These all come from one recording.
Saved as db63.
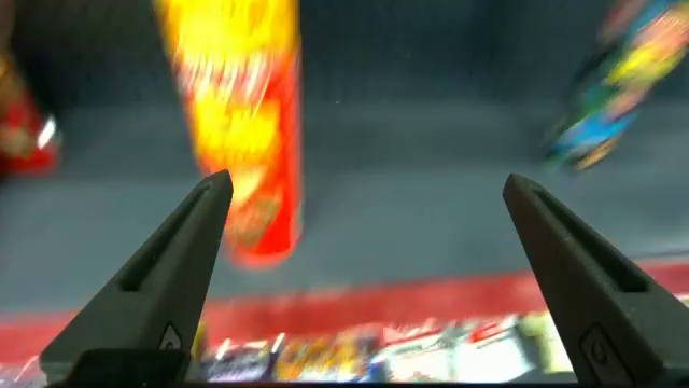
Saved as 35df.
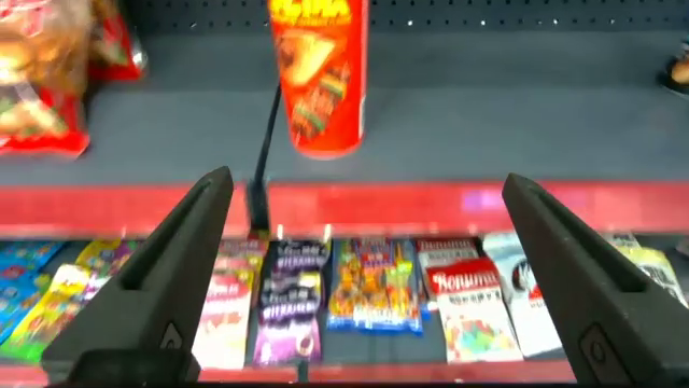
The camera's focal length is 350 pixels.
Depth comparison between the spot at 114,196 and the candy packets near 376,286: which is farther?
The candy packets near 376,286.
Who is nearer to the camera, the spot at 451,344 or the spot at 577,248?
The spot at 577,248.
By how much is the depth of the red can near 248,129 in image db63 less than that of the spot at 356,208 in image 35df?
76 mm.
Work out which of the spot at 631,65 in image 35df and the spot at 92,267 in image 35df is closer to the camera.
The spot at 631,65 in image 35df.
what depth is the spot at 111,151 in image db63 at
373 mm.
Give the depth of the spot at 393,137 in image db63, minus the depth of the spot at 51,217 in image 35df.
146 mm.
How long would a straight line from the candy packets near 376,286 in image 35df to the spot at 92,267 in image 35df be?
537 mm.
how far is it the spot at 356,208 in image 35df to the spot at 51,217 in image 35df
248 mm.
